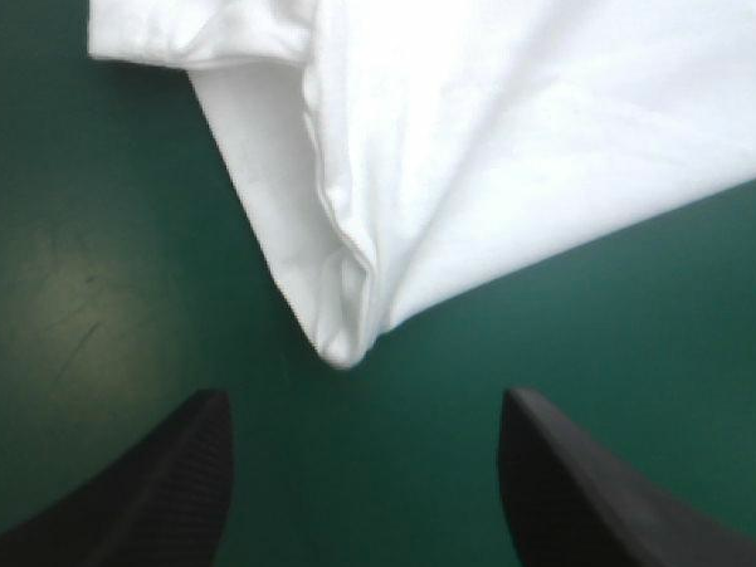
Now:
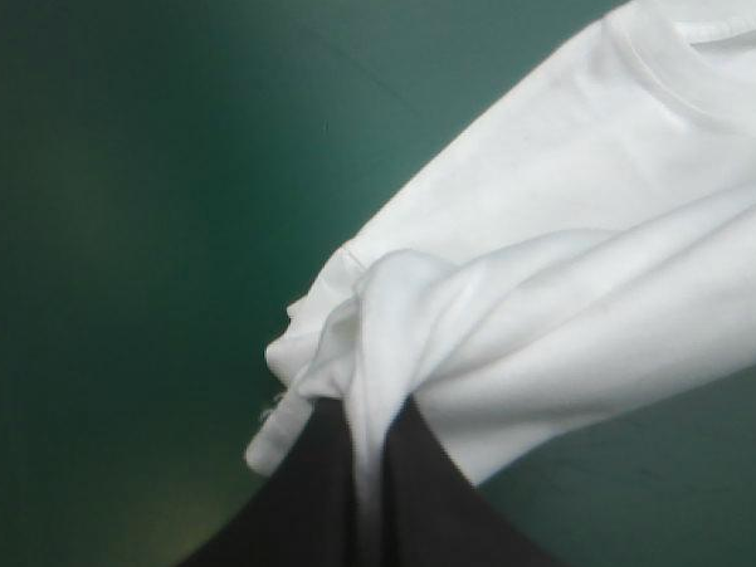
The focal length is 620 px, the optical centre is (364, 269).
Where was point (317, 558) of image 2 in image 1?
on the gripper
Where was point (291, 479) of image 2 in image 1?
on the gripper
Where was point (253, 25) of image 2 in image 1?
out of view
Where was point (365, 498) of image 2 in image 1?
on the gripper
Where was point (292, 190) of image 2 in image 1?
out of view
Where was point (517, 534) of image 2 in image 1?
on the gripper
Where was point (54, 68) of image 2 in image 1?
out of view
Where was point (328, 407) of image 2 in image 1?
on the gripper
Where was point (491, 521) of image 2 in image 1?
on the gripper
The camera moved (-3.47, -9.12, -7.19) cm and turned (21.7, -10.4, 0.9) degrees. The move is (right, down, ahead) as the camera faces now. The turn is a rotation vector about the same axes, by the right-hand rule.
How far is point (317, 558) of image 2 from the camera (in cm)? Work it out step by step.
In image 1: it moves with the camera, so can't triangulate
Estimated depth: about 6.5 cm
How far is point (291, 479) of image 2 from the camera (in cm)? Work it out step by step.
In image 1: it moves with the camera, so can't triangulate
Estimated depth: about 8.4 cm
